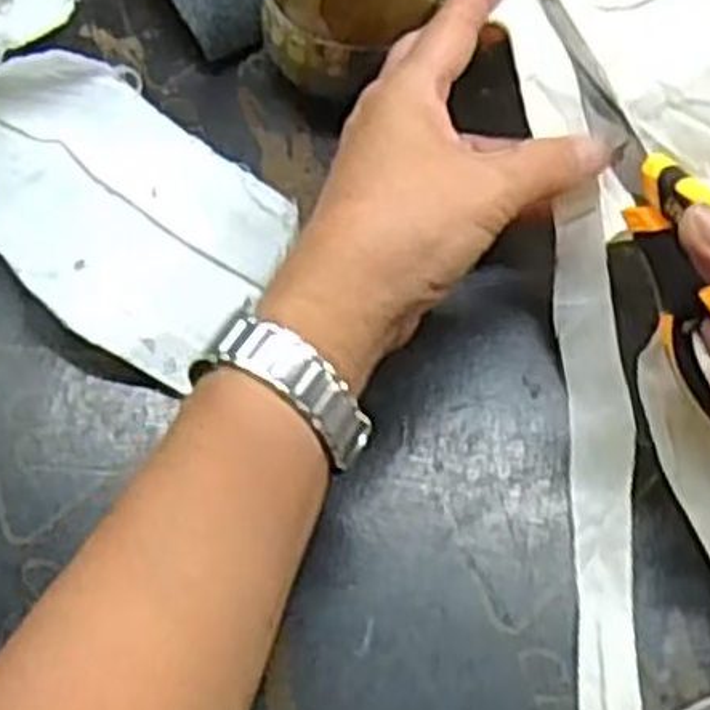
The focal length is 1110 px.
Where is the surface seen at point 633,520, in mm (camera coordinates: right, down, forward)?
(95, 56, 389)

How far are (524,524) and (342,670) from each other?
0.080m

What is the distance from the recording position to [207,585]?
0.301m

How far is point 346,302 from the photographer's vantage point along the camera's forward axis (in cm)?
32.8

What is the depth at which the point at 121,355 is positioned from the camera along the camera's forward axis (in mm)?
392

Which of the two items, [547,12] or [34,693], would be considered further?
[547,12]

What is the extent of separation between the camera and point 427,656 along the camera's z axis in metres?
0.375

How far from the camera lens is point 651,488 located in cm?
39.8

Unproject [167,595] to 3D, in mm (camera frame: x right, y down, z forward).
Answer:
(-49, 63, 296)

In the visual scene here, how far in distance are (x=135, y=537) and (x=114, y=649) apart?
3.0 centimetres

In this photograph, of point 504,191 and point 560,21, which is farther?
point 560,21

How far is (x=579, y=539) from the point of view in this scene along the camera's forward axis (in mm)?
390

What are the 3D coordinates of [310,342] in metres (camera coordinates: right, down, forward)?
(-0.013, -0.004, 0.324)

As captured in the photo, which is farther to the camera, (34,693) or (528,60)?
(528,60)

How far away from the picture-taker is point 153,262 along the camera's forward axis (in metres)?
0.427

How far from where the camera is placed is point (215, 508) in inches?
12.12

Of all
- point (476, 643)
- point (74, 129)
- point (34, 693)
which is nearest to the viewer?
point (34, 693)

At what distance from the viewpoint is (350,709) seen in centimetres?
36.7

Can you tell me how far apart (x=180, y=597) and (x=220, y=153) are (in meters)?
0.204

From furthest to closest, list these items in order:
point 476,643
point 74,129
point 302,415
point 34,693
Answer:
point 74,129 > point 476,643 > point 302,415 > point 34,693

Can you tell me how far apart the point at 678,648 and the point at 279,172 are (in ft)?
0.754

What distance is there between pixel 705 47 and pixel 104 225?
24.7 cm

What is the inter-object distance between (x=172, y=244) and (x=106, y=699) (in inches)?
7.85
